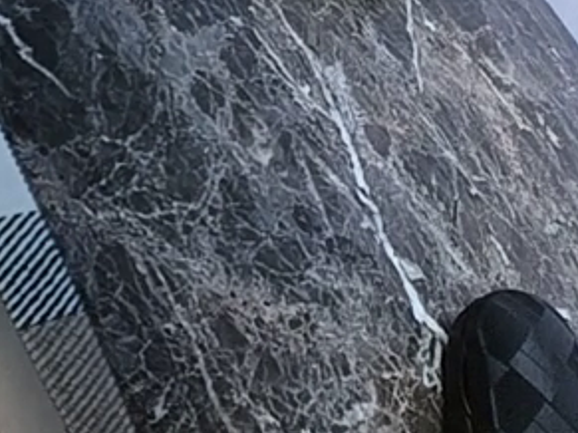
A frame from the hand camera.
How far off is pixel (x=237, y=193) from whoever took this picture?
It's 23 centimeters away.
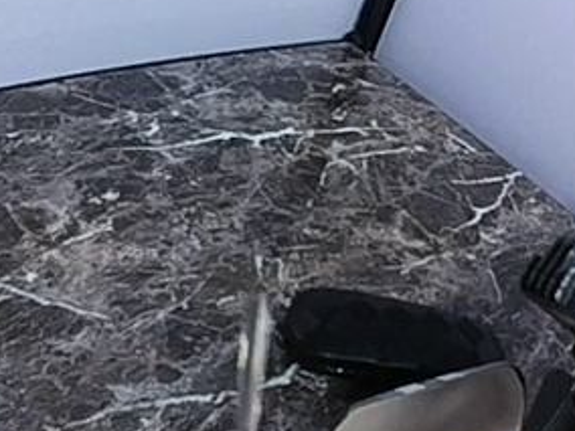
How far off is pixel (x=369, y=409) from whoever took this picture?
It's 38 centimeters away.
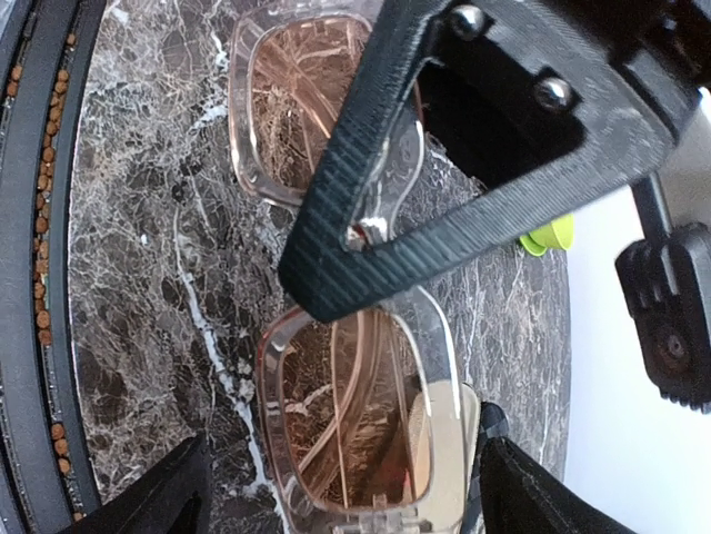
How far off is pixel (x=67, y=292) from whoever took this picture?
It's 15 centimeters away.
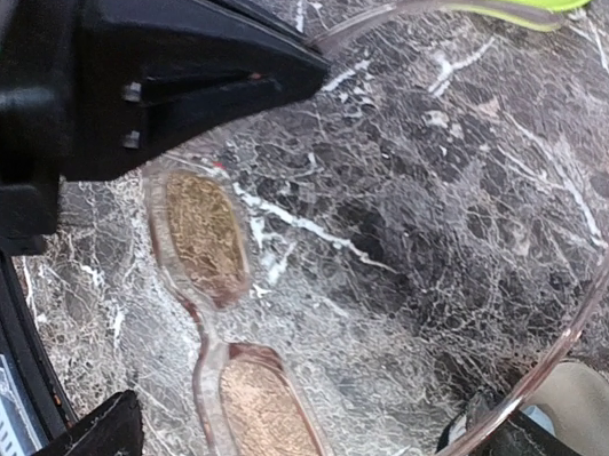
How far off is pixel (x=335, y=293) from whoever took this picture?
It's 22 centimeters away.
